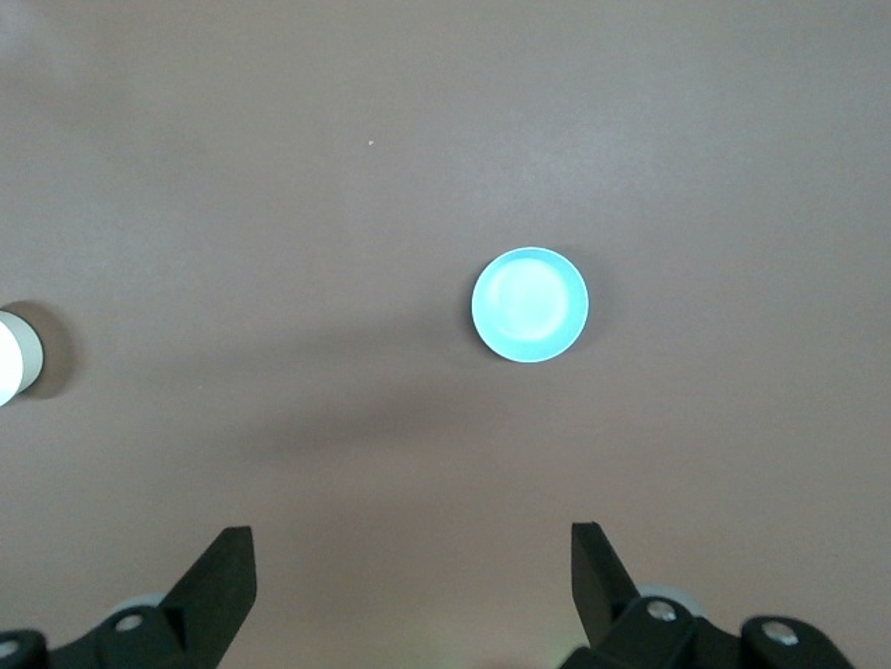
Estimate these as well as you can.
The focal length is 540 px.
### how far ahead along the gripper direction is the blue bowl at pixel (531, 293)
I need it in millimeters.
430 mm.

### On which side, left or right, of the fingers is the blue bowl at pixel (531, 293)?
Right.

